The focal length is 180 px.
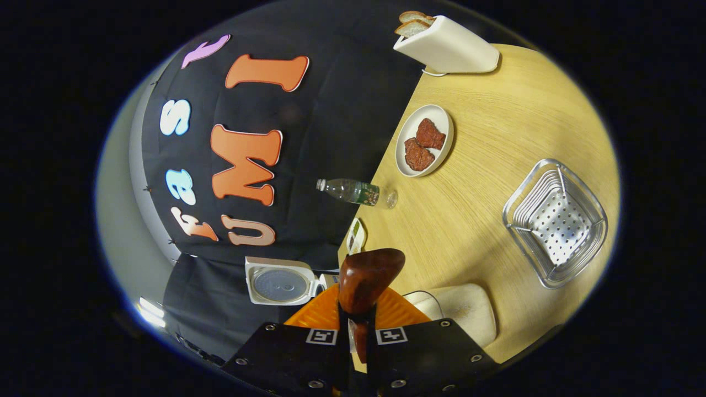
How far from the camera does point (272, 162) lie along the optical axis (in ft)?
1.954

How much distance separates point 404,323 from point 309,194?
0.691 m

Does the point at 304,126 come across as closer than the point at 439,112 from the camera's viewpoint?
No

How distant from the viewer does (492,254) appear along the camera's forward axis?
187 millimetres

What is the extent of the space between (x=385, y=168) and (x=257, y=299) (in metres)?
0.708

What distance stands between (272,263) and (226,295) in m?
0.946

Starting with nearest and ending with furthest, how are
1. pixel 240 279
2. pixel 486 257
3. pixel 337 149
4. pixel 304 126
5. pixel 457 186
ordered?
1. pixel 486 257
2. pixel 457 186
3. pixel 304 126
4. pixel 337 149
5. pixel 240 279

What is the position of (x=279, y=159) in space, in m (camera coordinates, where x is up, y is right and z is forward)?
(0.180, -0.277, 0.596)

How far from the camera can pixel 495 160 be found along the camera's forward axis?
20.7cm

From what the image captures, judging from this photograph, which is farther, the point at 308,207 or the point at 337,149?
the point at 308,207

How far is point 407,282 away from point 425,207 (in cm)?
20.6

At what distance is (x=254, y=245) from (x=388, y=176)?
83.6cm

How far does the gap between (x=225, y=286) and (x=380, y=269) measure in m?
1.323

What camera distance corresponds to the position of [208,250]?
78.8cm

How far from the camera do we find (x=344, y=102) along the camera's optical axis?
0.504m

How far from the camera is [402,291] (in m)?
0.372

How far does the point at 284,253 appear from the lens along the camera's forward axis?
0.938 m

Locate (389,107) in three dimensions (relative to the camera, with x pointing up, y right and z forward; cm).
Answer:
(38.2, 12.5, 53.4)

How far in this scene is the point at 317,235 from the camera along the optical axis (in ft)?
2.861

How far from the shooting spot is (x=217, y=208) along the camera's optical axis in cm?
65.8

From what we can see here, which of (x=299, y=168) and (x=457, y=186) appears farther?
(x=299, y=168)

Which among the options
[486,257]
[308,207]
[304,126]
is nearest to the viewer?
[486,257]

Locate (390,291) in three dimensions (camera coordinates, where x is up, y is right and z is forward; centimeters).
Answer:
(-7.4, 2.6, 11.2)
